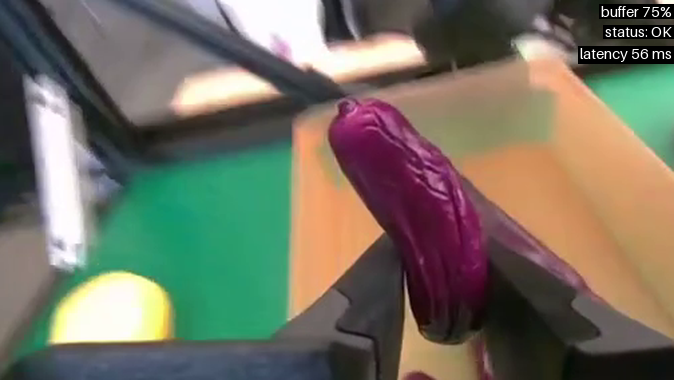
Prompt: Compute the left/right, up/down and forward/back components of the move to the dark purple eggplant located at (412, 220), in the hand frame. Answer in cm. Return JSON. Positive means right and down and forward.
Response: {"right_cm": -0.8, "down_cm": -1.7, "forward_cm": -1.7}

